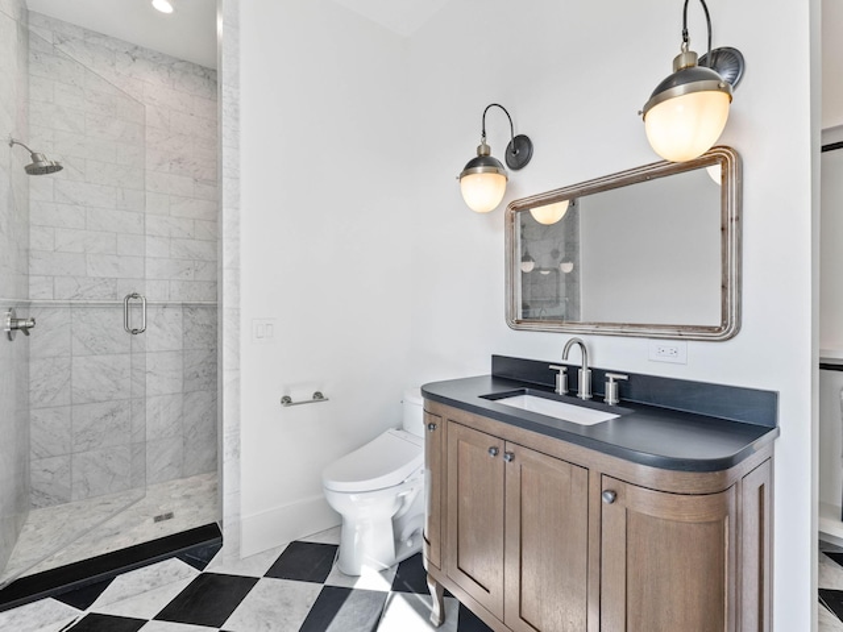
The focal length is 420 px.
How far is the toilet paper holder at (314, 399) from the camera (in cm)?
218.9
